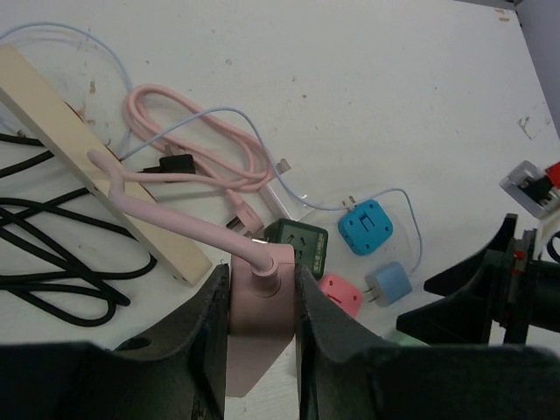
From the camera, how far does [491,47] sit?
642 mm

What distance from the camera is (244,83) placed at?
17.11 inches

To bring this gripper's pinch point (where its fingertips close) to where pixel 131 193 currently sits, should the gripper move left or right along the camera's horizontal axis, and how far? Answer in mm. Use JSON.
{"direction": "left", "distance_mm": 126}

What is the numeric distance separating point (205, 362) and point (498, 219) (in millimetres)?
592

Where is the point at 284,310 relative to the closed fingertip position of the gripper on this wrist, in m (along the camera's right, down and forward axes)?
(0.008, 0.011, -0.022)

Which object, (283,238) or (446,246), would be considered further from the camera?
(446,246)

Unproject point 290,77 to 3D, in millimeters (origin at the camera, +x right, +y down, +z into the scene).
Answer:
(6, -184, 462)

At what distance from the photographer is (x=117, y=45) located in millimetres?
387

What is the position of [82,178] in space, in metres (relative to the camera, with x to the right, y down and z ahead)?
(-0.173, -0.030, 0.288)

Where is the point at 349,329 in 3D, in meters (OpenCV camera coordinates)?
(0.015, 0.028, 0.082)

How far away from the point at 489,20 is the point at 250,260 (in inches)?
31.00

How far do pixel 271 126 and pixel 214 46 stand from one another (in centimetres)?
12.5

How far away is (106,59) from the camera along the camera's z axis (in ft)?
1.242

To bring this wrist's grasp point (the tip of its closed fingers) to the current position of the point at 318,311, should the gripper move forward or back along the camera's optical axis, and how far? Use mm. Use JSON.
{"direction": "back", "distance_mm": 55}

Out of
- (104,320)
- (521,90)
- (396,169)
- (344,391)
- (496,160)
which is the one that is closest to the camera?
(344,391)

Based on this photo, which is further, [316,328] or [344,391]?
[316,328]

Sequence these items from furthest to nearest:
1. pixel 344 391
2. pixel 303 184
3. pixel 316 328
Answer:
pixel 303 184 → pixel 316 328 → pixel 344 391

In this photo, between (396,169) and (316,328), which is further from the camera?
(396,169)

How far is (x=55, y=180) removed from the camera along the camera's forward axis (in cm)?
33.3

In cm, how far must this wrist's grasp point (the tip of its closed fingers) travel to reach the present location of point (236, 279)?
2.5

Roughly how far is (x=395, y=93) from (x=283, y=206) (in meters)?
0.286

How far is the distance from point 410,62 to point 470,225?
0.278 metres

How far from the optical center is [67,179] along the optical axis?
0.337 metres

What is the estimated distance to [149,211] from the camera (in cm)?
11.0

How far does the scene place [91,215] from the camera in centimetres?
33.8

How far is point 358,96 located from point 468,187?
0.227m

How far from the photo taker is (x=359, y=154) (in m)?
0.473
